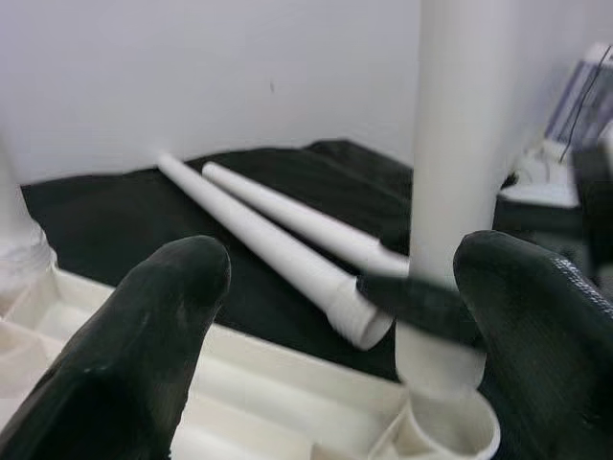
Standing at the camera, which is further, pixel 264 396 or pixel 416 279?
pixel 264 396

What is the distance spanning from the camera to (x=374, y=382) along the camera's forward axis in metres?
0.260

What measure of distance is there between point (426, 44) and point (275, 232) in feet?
0.988

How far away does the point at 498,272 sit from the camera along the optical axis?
0.083 m

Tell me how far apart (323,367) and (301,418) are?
38 millimetres

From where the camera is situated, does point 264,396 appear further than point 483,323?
Yes

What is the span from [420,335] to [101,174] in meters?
0.524

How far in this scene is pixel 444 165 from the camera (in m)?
0.149

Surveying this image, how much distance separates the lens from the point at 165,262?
3.13 inches

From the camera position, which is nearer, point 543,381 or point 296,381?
point 543,381

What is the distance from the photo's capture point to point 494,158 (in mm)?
147

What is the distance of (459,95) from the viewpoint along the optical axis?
0.137 metres

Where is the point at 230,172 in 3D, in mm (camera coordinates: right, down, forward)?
(-122, -86, 588)

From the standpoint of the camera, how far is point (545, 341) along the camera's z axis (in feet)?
0.231

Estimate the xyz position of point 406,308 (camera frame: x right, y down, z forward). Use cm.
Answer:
(4.1, 3.3, 16.6)

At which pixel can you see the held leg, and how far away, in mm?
[458, 191], 150 mm

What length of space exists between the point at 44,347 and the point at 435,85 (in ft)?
0.978

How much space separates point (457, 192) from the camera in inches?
5.92
